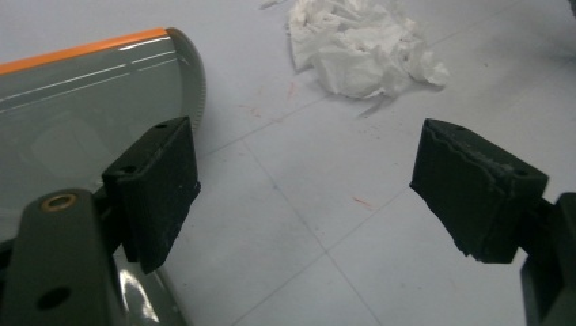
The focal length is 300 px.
Seen from the camera, the spot at (385, 136) lies at a depth of 219 millimetres.
From the lens, the spot at (106, 91) is about 199 millimetres away.
The camera sees the spot at (252, 156) at a depth of 193 millimetres.
For the spot at (306, 45) versus the spot at (465, 201), the deeper object is the spot at (306, 45).
Looking at the spot at (420, 50) and the spot at (192, 270), the one further back is the spot at (420, 50).
From the spot at (192, 270) to the spot at (420, 50) it is 241 millimetres.
As the crow flies, the spot at (465, 201) to the spot at (106, 91) is 217 millimetres.
